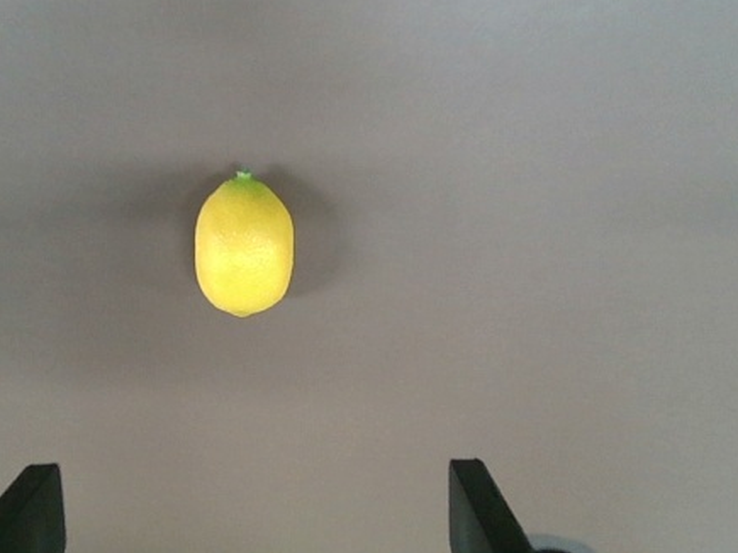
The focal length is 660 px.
Getting the TCP in line with the lemon takes 2.1 cm to the left and 3.7 cm up.
The estimated depth of the lemon from the camera is 37.6 cm.
